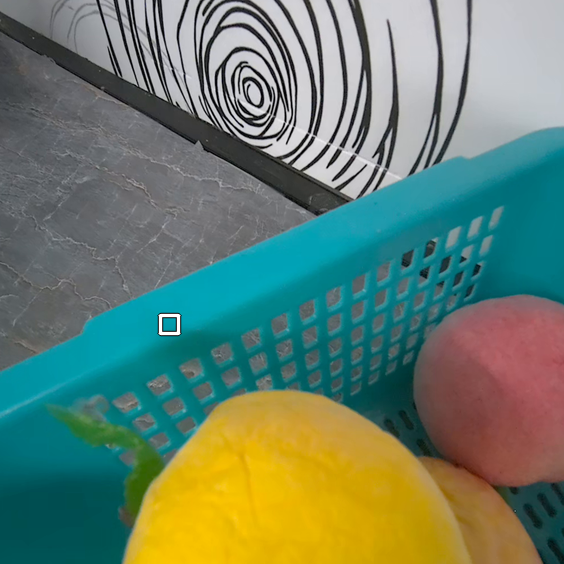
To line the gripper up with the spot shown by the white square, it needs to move 4 cm left.
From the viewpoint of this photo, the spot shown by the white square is 11 cm away.
